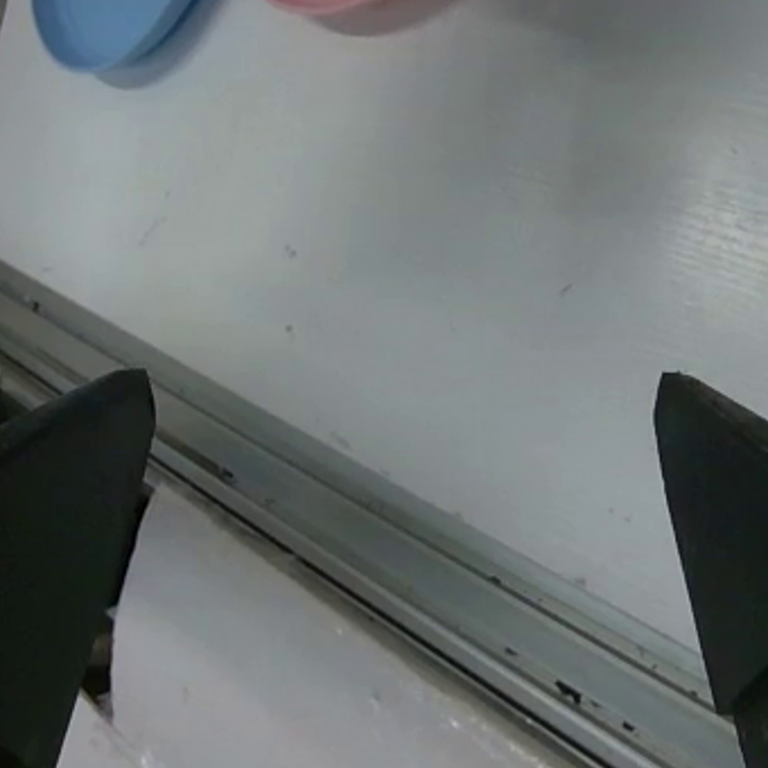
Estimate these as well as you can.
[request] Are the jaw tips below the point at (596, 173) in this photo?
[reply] Yes.
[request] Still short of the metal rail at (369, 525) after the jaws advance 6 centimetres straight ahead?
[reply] yes
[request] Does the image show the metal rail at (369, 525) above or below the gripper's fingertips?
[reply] In the image, the metal rail at (369, 525) is below the gripper's fingertips.
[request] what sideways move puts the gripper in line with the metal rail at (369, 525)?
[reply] About 0.025 metres left.
